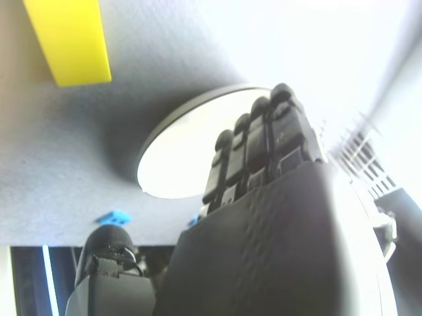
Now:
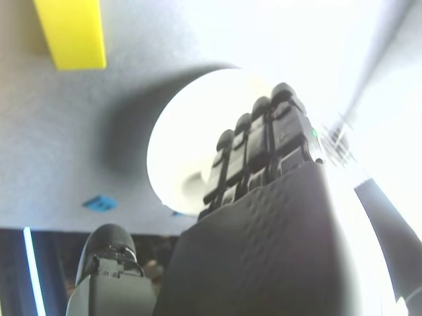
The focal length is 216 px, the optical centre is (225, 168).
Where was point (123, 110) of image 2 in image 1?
[133, 124]
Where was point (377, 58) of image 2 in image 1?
[404, 57]
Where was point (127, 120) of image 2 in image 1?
[137, 135]
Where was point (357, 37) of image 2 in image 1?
[383, 35]
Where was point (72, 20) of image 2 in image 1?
[70, 30]
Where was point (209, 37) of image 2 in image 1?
[222, 42]
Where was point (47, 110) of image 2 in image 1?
[52, 129]
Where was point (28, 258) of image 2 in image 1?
[45, 271]
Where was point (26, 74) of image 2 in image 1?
[27, 92]
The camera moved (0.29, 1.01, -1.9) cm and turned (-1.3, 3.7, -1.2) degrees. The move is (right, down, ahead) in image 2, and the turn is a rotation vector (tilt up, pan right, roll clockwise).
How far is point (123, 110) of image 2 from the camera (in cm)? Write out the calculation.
Match in image 1: (133, 124)
Lens distortion: small
With the camera's turn undone = (133, 124) rotated by (1.3, -3.7, 1.2) degrees = (117, 115)
Parallax in x = 117 - 123 = -6 px, too small to triangulate
Estimated depth: about 20.4 cm
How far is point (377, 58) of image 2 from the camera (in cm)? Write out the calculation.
Match in image 1: (404, 57)
Lens distortion: small
With the camera's turn undone = (404, 57) rotated by (1.3, -3.7, 1.2) degrees = (386, 60)
Parallax in x = 386 - 377 = 9 px, too small to triangulate
Estimated depth: about 36.4 cm
